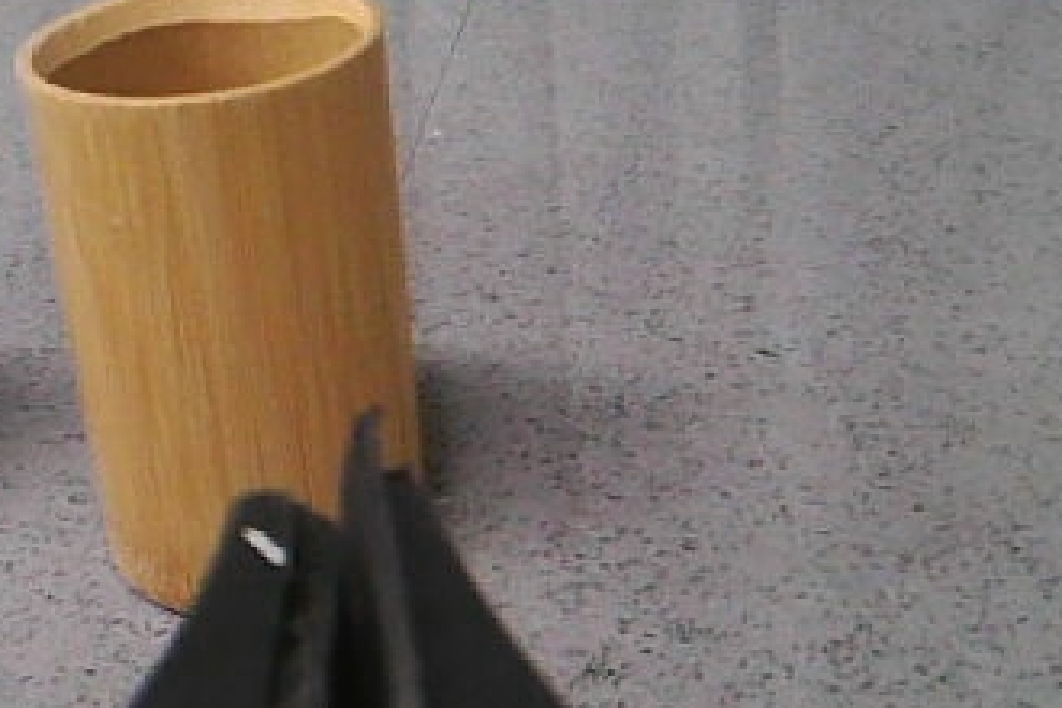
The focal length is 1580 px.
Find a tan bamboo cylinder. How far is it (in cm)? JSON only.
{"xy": [217, 146], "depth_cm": 31.8}
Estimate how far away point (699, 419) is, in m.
0.42
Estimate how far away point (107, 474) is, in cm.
37.1
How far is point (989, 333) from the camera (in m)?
0.44
